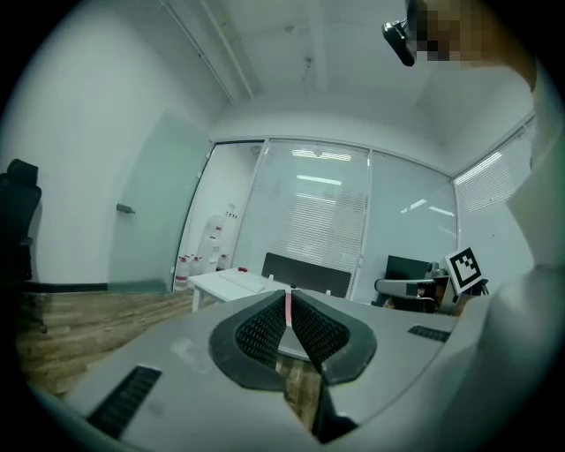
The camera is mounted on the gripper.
From this vantage point, how far off is the desk at column 230, row 283?
=> about 85.2 cm
What distance separates point column 180, row 157 from the camera?
=> about 133.4 cm
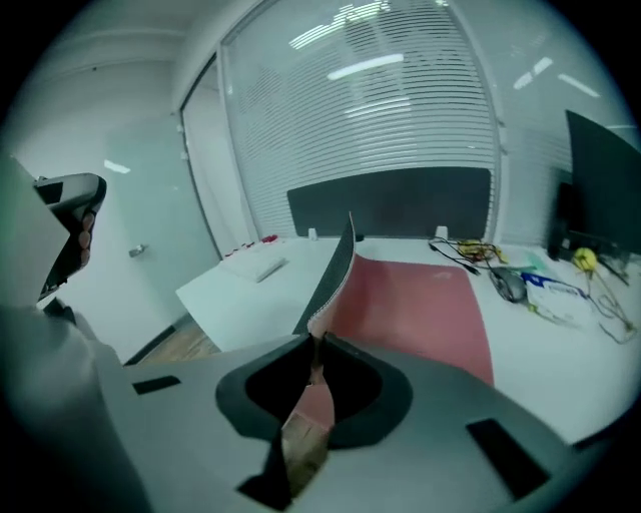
From this vantage point, how far off is the mat at column 411, row 311?
=> about 24.7 cm
What distance separates point column 266, row 292 from the camera?
=> about 39.2 cm
